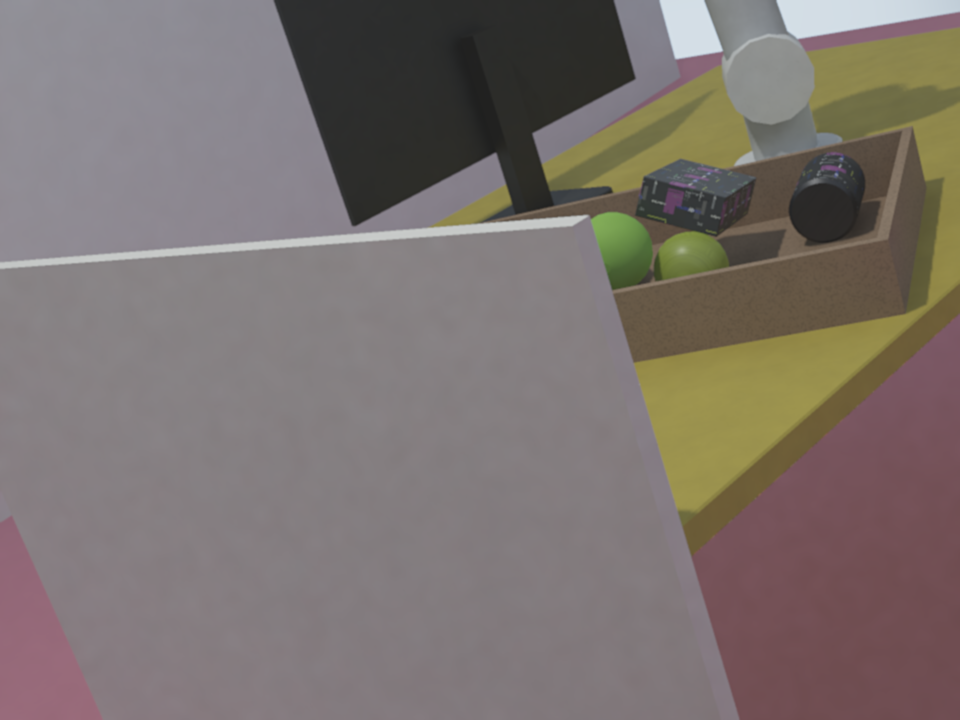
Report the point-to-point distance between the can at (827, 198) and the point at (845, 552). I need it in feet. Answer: about 3.1 feet
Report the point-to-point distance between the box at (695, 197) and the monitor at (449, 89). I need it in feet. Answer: about 1.9 feet
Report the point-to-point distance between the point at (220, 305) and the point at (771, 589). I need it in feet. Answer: about 4.3 feet
